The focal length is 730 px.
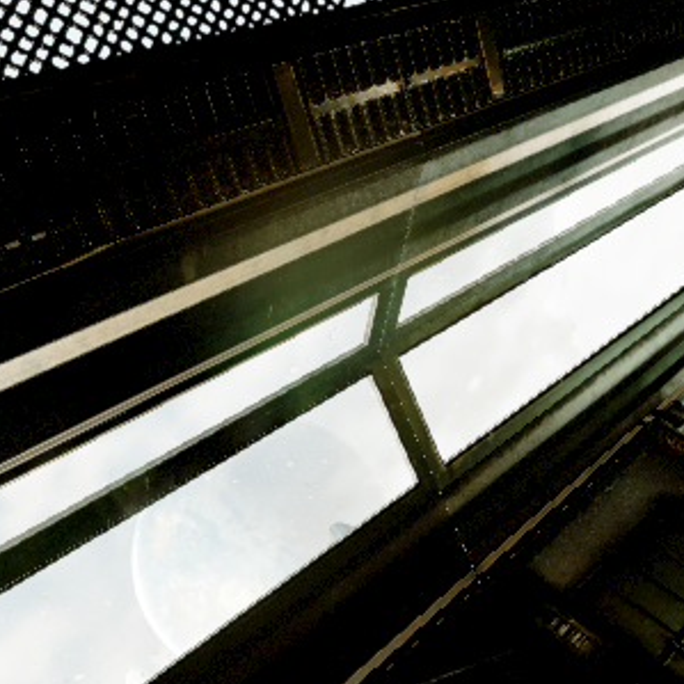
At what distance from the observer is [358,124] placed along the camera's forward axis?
2825mm

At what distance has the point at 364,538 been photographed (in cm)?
325

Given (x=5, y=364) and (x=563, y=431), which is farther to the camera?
(x=563, y=431)

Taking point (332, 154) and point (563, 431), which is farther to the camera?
point (563, 431)

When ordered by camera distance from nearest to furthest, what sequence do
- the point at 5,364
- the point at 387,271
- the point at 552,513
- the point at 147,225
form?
the point at 5,364, the point at 147,225, the point at 387,271, the point at 552,513

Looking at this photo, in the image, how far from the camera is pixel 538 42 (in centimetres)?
358

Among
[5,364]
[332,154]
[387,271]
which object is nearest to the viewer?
[5,364]

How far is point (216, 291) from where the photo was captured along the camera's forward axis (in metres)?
2.44

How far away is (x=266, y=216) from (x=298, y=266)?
31 cm

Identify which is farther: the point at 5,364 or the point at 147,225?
the point at 147,225

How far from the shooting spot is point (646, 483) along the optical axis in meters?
4.42

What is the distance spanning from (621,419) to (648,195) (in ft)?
5.16

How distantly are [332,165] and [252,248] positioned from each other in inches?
17.0

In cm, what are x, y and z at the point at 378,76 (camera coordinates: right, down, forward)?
(10, -93, 291)

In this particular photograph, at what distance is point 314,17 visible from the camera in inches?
105

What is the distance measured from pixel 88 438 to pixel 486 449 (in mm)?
2229

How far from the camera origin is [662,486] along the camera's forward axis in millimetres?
4424

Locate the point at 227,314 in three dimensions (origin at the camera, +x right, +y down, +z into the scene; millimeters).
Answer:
(-406, -83, 2540)

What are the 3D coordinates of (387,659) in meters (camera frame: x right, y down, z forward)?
(0.20, 1.44, 3.17)

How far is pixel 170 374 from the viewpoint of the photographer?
2.45 meters

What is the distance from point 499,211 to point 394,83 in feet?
3.42

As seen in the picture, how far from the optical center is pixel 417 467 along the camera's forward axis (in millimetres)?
3540

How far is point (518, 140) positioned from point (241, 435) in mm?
1777
